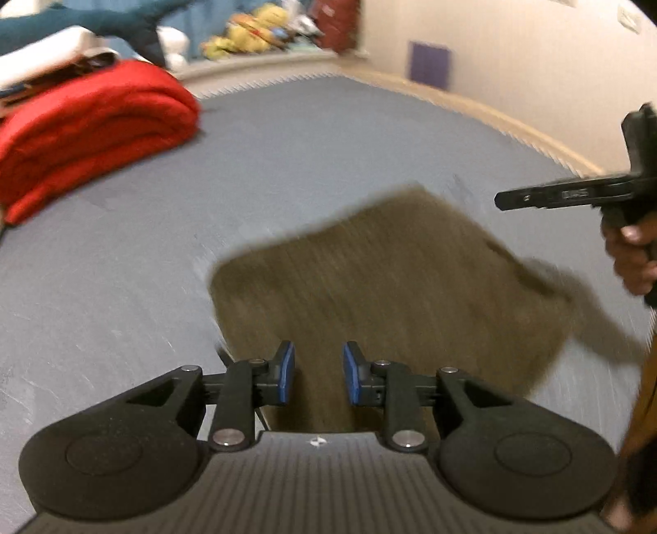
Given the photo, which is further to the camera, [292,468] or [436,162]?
[436,162]

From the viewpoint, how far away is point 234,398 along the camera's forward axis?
0.265 feet

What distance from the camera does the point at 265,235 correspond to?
1.388ft

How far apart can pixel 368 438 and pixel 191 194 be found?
0.549 m

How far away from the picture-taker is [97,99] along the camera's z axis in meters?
0.453

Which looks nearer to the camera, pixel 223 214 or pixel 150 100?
pixel 223 214

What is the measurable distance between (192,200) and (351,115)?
1.897 ft

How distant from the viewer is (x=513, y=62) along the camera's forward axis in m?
0.888

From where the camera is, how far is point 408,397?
0.269 ft

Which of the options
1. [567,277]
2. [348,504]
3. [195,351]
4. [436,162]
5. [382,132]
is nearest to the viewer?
[348,504]

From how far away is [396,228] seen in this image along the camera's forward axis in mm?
336

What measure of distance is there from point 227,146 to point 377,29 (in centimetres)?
125.3

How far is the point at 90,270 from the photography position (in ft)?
1.229

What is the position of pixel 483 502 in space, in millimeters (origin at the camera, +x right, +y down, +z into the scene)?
(29, 41, 38)

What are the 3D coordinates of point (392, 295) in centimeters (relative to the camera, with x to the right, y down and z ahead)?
(6.2, 1.5, 26.8)

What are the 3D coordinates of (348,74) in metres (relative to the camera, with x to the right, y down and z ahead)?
(0.131, -1.034, 1.303)

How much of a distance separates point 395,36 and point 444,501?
74.14 inches

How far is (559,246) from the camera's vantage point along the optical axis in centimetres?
41.7

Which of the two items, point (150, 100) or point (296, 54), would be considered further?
point (296, 54)

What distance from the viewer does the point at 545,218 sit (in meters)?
0.473

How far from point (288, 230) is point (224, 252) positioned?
9.6cm

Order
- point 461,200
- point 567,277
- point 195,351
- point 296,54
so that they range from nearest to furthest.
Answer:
point 195,351 < point 567,277 < point 461,200 < point 296,54

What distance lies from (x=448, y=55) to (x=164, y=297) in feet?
5.046
